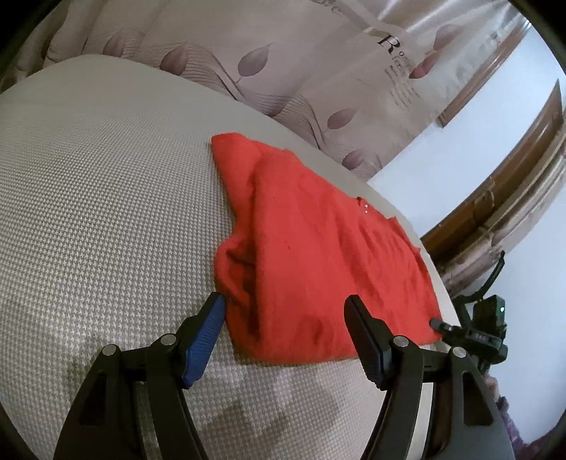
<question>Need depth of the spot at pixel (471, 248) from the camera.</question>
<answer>90.8 cm</answer>
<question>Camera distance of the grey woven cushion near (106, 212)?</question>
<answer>10.3 cm</answer>
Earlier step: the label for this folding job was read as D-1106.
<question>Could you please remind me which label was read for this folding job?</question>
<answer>D-1106</answer>
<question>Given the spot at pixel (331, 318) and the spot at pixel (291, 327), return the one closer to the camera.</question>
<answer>the spot at pixel (291, 327)</answer>
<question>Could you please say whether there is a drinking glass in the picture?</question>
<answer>No, there isn't.</answer>
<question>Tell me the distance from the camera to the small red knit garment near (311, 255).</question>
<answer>15.7 cm</answer>
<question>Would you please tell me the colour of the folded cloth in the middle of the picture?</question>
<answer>Red</answer>
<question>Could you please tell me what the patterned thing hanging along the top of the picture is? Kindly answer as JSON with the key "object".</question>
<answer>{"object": "curtain"}</answer>
